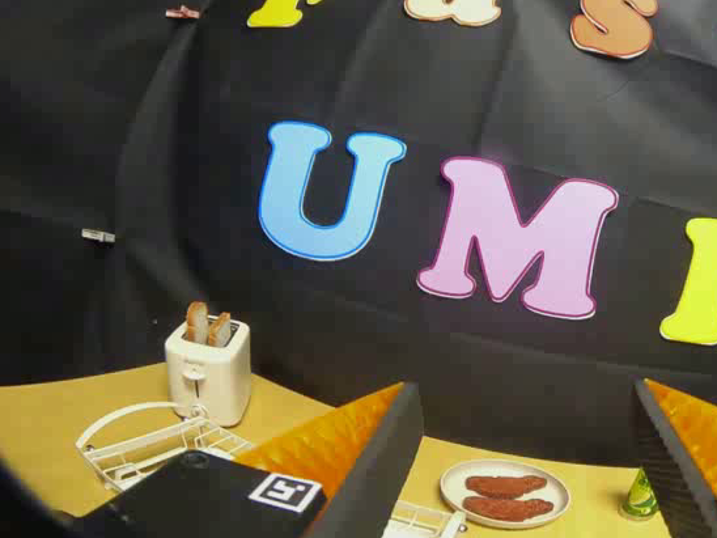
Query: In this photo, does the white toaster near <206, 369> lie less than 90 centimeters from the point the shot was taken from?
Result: Yes.
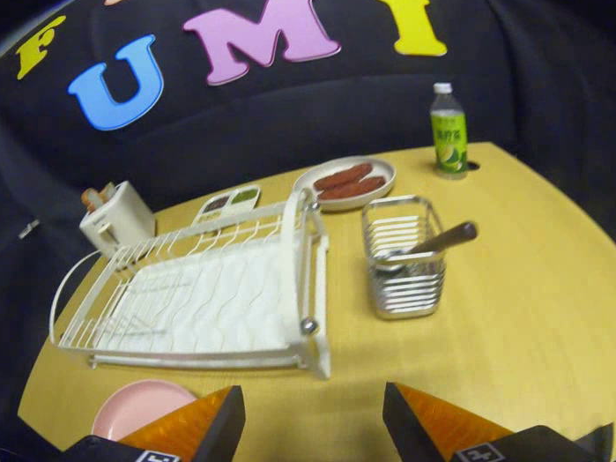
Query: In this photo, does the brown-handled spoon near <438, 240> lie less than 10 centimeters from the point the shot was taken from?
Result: No.
